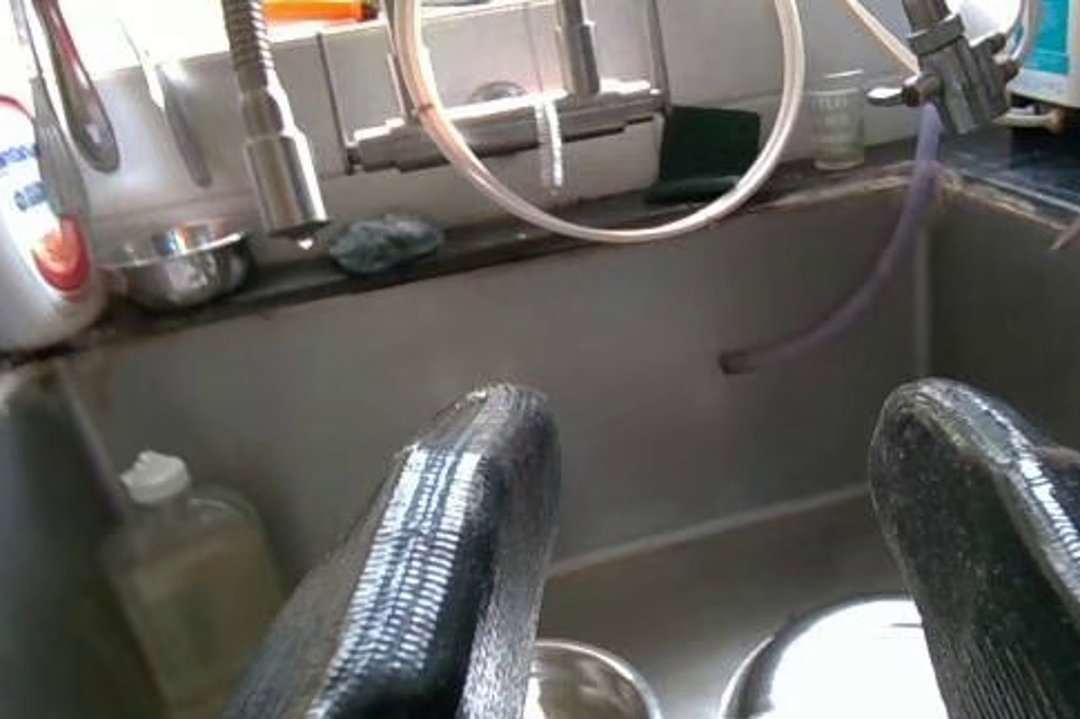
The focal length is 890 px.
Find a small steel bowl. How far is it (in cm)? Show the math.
Pixel: (177, 268)
Edges: (111, 287), (248, 248)
Span in the image = sqrt((248 - 111)^2 + (287 - 248)^2) = 142 px
Actual span ≈ 7.8 cm
Distance = focal length * actual span / span in the image = 890 * 7.8 / 142 = 48.9 cm
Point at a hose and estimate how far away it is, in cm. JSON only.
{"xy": [836, 323], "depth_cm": 58.0}
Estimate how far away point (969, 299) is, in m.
0.532
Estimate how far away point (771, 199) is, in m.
0.543
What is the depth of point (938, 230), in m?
0.548
